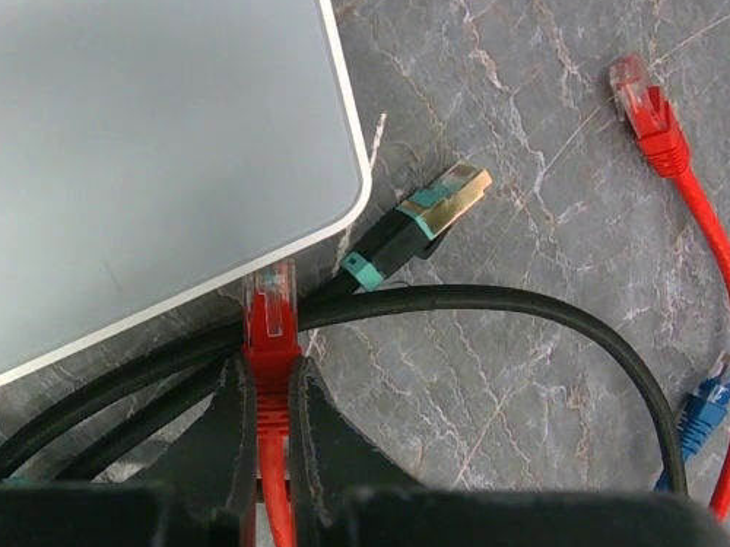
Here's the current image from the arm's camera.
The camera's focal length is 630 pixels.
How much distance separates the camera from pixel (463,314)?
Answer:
19.5 cm
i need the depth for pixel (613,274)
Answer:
22.4 cm
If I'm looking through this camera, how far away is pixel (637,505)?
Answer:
3.5 cm
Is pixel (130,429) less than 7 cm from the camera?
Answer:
no
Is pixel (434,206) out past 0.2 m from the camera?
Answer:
no
